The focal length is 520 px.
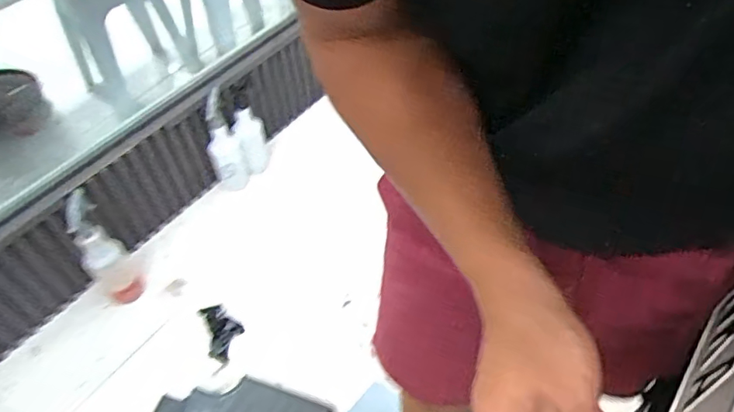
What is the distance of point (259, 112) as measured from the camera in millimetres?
1458

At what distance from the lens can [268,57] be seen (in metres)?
1.447

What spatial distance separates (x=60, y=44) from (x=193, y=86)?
36.23 inches

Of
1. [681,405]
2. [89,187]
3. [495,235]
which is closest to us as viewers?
[495,235]

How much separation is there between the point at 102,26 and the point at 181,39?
0.255m

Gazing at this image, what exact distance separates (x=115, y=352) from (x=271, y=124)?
0.748 metres

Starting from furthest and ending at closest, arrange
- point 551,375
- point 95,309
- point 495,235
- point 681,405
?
1. point 95,309
2. point 681,405
3. point 495,235
4. point 551,375

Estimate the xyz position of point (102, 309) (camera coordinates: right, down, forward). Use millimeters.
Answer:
(-676, 265, 1300)

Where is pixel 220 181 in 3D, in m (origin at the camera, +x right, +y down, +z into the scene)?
(-0.417, -0.069, 1.463)

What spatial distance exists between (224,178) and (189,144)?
0.154m

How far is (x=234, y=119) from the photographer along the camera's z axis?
1.389m

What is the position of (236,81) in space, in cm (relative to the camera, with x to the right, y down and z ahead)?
(-35.0, -33.4, 137.7)

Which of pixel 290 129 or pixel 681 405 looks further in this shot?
pixel 290 129

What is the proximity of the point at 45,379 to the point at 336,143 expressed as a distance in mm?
1117

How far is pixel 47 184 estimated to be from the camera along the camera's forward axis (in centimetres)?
120.7

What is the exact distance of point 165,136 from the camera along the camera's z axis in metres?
1.260

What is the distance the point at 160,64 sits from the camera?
5.867 ft

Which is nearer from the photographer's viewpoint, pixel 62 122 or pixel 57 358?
pixel 57 358

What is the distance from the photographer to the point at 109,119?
77.63 inches

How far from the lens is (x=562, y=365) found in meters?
0.263

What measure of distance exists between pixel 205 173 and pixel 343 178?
54.1 centimetres

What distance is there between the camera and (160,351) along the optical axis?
1.293 meters

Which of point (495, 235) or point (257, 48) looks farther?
point (257, 48)
